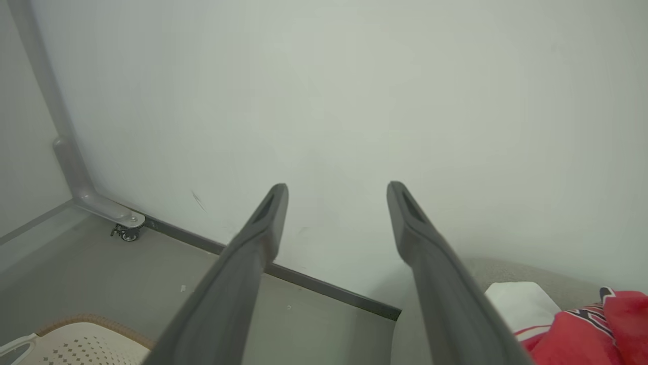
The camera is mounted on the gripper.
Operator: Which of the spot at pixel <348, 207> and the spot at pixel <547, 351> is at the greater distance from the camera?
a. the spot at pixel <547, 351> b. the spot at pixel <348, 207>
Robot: b
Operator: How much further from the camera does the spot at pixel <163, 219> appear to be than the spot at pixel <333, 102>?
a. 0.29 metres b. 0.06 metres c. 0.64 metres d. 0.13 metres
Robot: a
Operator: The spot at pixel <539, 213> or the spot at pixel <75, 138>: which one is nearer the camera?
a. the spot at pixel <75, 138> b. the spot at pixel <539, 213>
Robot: b
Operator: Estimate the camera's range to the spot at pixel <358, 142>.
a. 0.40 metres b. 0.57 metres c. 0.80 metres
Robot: a
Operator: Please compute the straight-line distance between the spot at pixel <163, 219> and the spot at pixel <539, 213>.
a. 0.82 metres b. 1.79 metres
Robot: a
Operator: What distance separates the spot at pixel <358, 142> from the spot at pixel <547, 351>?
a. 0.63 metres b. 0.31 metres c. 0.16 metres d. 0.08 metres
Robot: b
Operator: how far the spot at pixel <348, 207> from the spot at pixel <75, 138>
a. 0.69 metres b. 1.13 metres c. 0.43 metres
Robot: a
